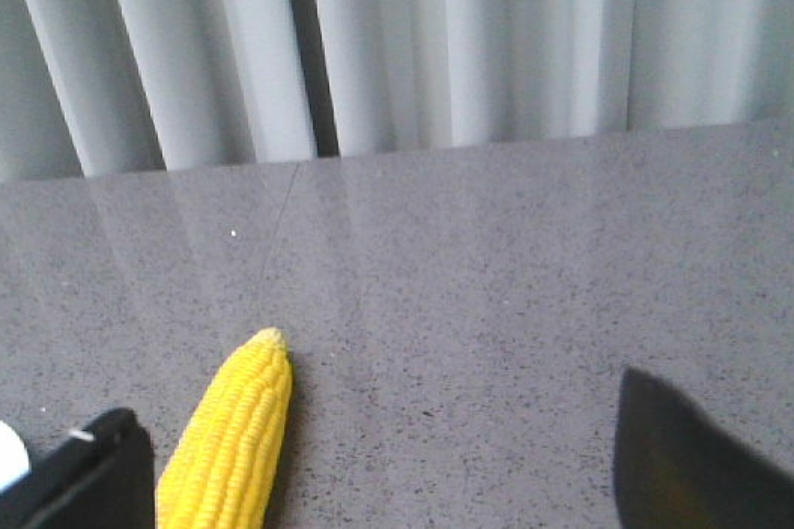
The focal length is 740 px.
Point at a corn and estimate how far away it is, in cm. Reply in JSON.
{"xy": [214, 489], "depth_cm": 32.5}
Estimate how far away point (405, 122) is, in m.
0.73
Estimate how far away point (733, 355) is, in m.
0.42
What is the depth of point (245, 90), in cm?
71.8
